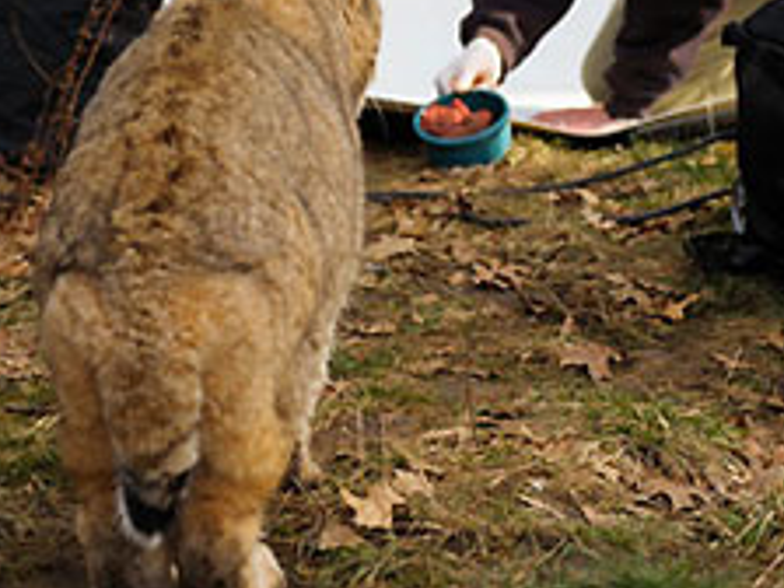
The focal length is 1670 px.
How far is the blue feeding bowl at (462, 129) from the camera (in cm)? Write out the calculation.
Edges: (413, 129), (512, 129)
True size ≈ 33.1 cm
Size in pixels = 512 - 413 = 99 px
Distance from the camera = focal length * true size / size in pixels = 1670 * 33.1 / 99 = 558.4 cm
